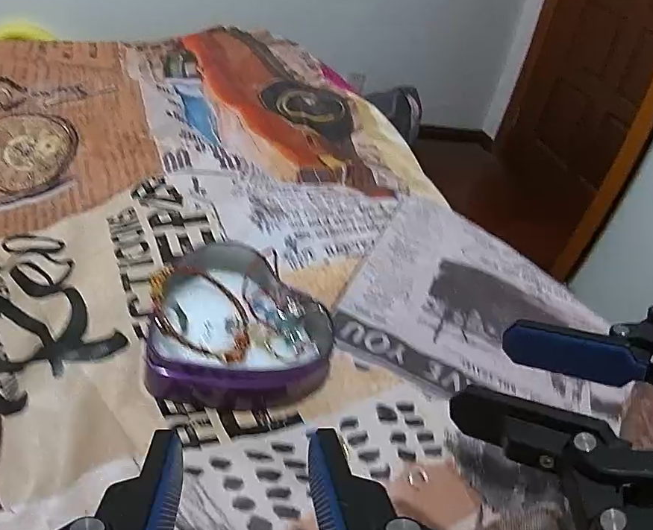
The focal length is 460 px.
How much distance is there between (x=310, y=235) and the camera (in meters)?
0.343

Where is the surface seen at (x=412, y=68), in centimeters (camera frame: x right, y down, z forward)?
(38.7, -84.0, 181.2)

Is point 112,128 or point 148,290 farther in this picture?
point 112,128

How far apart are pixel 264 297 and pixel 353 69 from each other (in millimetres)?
1646

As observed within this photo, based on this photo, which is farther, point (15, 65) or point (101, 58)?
point (101, 58)

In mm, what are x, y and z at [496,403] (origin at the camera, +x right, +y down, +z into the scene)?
(53, 40, 129)

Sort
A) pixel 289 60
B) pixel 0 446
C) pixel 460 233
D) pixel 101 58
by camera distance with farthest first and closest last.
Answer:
pixel 289 60 > pixel 101 58 > pixel 460 233 > pixel 0 446

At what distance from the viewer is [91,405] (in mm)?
197

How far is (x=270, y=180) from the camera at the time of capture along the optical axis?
505 mm

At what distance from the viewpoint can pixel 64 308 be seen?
0.784 ft

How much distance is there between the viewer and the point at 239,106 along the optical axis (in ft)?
2.186

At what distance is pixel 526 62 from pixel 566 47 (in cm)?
24.2

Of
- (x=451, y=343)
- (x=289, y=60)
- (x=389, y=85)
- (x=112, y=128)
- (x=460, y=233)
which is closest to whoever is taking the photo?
(x=451, y=343)

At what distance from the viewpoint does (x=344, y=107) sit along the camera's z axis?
0.728 m

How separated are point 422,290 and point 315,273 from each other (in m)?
0.080

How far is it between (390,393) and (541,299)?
0.566 ft

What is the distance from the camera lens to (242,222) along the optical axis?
330 mm

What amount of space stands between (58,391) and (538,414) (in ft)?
0.705

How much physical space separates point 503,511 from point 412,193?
499 mm

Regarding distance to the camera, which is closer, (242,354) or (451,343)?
(242,354)

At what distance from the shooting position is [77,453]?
0.178 meters

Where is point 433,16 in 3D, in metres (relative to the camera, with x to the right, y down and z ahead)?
(0.477, -1.031, 1.663)

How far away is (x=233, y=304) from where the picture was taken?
25.2 cm
